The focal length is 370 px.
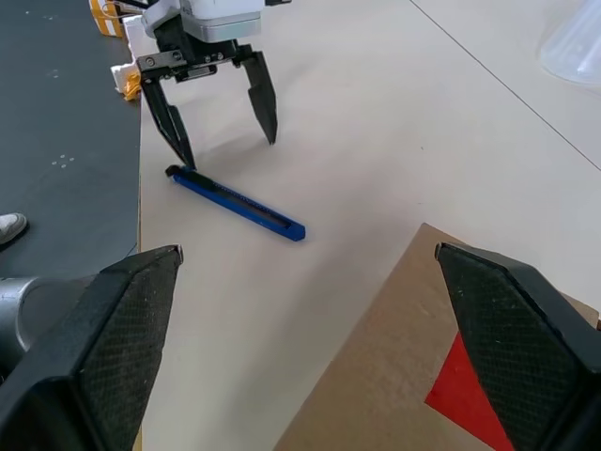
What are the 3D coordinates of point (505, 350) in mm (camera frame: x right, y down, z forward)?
(41, 24, 72)

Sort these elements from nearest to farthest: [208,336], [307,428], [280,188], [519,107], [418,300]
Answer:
[307,428], [418,300], [208,336], [280,188], [519,107]

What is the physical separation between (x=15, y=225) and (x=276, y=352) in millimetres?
1094

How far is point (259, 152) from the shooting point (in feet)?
1.039

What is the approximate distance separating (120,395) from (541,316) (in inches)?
2.98

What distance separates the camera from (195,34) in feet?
0.748

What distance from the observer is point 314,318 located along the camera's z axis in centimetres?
22.3

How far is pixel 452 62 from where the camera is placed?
16.70 inches

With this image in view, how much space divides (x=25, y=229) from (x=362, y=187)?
3.547ft

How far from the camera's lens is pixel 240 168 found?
305 mm

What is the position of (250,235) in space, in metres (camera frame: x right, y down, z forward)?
(-0.032, 0.007, 0.264)

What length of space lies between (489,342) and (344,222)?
196 mm

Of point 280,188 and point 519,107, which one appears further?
point 519,107

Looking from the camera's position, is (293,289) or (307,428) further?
(293,289)

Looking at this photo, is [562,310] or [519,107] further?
[519,107]

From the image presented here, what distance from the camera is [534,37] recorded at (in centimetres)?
47.0

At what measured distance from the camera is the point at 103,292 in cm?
6.8

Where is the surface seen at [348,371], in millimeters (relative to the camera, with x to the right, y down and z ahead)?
(22, 61, 154)

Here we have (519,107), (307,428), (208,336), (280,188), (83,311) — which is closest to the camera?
(83,311)

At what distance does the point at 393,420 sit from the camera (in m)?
0.140

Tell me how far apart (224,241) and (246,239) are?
0.015 meters

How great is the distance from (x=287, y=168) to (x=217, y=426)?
0.636 ft

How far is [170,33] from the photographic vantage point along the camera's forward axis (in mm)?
256
